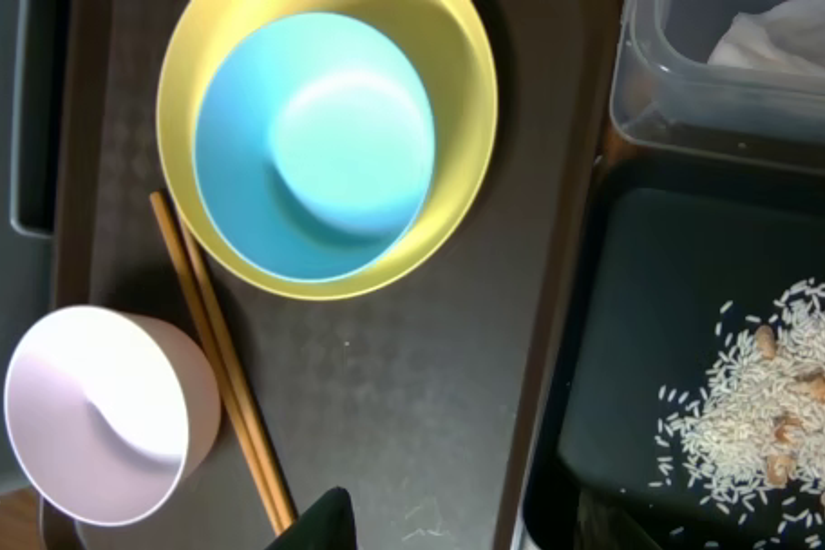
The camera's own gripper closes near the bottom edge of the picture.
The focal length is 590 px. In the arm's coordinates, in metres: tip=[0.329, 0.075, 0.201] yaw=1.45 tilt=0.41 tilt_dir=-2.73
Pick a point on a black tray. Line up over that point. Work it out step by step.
Black tray: pixel (681, 272)
Spot straight below the gripper: (550, 362)
Error right in the picture ≈ 0.061 m
Error up in the picture ≈ 0.046 m
Picture right, in the arm's axes = (cos(yaw), sin(yaw)) = (cos(1.45), sin(1.45)) = (0.121, 0.993)
Picture up, in the arm's axes = (-sin(yaw), cos(yaw)) = (-0.993, 0.121)
Move = error right × picture right + error up × picture up = 0.061 × (0.121, 0.993) + 0.046 × (-0.993, 0.121) = (-0.038, 0.066) m
Goal = tip + move = (0.329, 0.075) + (-0.038, 0.066) = (0.291, 0.141) m
Length of the move = √((-0.038)² + 0.066²) = 0.076 m
Lined up already (within 0.02 m)? 0.076 ≥ 0.02, so no
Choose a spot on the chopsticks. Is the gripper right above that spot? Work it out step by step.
Chopsticks: pixel (219, 362)
Spot straight below the gripper: (550, 362)
Error right in the picture ≈ -0.189 m
Error up in the picture ≈ -0.007 m
Picture right, in the arm's axes = (cos(yaw), sin(yaw)) = (cos(1.45), sin(1.45)) = (0.121, 0.993)
Picture up, in the arm's axes = (-sin(yaw), cos(yaw)) = (-0.993, 0.121)
Move = error right × picture right + error up × picture up = -0.189 × (0.121, 0.993) + (-0.007) × (-0.993, 0.121) = (-0.016, -0.189) m
Goal = tip + move = (0.329, 0.075) + (-0.016, -0.189) = (0.313, -0.114) m
Length of the move = √((-0.016)² + (-0.189)²) = 0.190 m
Lined up (within 0.02 m)? 0.190 ≥ 0.02, so no
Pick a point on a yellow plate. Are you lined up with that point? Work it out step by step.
Yellow plate: pixel (455, 91)
Spot straight below the gripper: (550, 362)
Error right in the picture ≈ -0.048 m
Error up in the picture ≈ 0.134 m
Picture right, in the arm's axes = (cos(yaw), sin(yaw)) = (cos(1.45), sin(1.45)) = (0.121, 0.993)
Picture up, in the arm's axes = (-sin(yaw), cos(yaw)) = (-0.993, 0.121)
Move = error right × picture right + error up × picture up = -0.048 × (0.121, 0.993) + 0.134 × (-0.993, 0.121) = (-0.139, -0.031) m
Goal = tip + move = (0.329, 0.075) + (-0.139, -0.031) = (0.190, 0.044) m
Length of the move = √((-0.139)² + (-0.031)²) = 0.142 m
Lined up (within 0.02 m)? 0.142 ≥ 0.02, so no
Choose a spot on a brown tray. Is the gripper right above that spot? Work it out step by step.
Brown tray: pixel (409, 417)
Spot straight below the gripper: (550, 362)
Error right in the picture ≈ -0.075 m
Error up in the picture ≈ -0.032 m
Picture right, in the arm's axes = (cos(yaw), sin(yaw)) = (cos(1.45), sin(1.45)) = (0.121, 0.993)
Picture up, in the arm's axes = (-sin(yaw), cos(yaw)) = (-0.993, 0.121)
Move = error right × picture right + error up × picture up = -0.075 × (0.121, 0.993) + (-0.032) × (-0.993, 0.121) = (0.023, -0.078) m
Goal = tip + move = (0.329, 0.075) + (0.023, -0.078) = (0.352, -0.003) m
Length of the move = √(0.023² + (-0.078)²) = 0.081 m
Lined up (within 0.02 m)? 0.081 ≥ 0.02, so no
